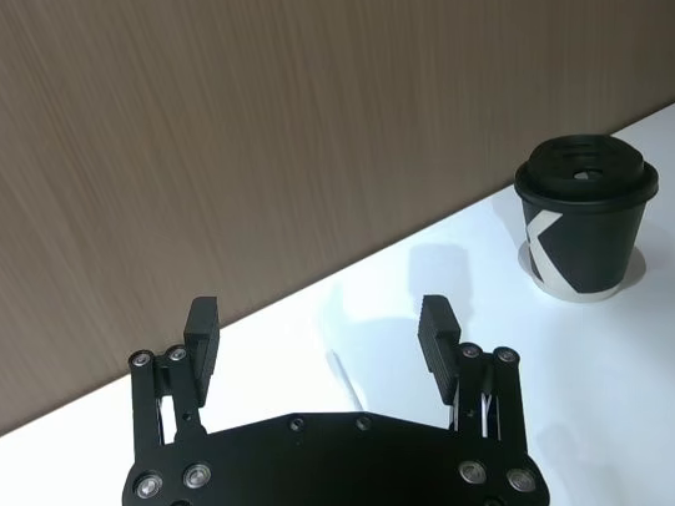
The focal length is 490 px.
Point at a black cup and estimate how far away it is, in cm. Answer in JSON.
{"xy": [584, 187], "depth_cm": 32.2}
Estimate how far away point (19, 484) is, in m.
0.34
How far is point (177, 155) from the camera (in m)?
0.37
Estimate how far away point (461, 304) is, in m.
0.40
